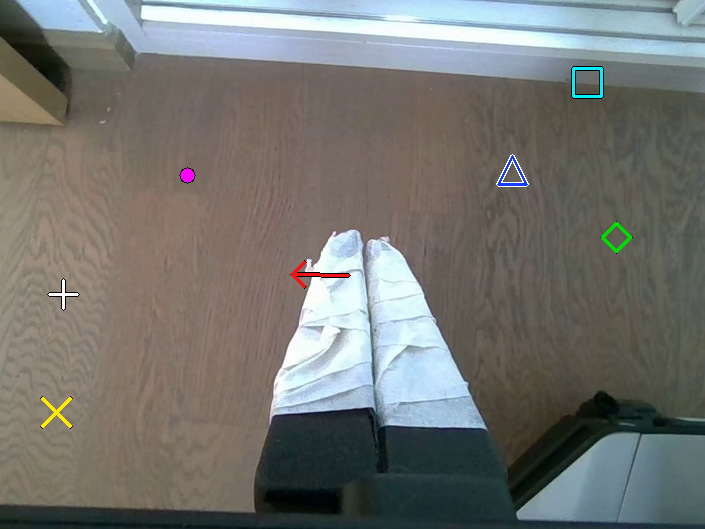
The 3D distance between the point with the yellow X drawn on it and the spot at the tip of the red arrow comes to 15.5in.
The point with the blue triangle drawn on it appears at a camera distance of 29.0in.
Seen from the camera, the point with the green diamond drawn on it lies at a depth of 28.6in.
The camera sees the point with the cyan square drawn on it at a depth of 30.0in.
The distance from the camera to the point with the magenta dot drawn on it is 27.9in.
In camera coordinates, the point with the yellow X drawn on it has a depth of 25.3in.
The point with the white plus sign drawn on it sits 26.4in from the camera.
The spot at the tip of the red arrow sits 27.3in from the camera.
